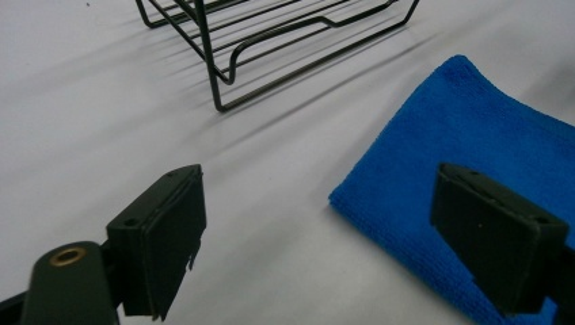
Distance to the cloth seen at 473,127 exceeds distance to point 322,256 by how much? ~40 millimeters
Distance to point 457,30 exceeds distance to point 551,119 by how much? ~72 millimeters
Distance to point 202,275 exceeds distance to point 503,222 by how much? ~71 millimeters
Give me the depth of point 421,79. ~231 millimeters
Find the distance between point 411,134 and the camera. ~179 millimeters
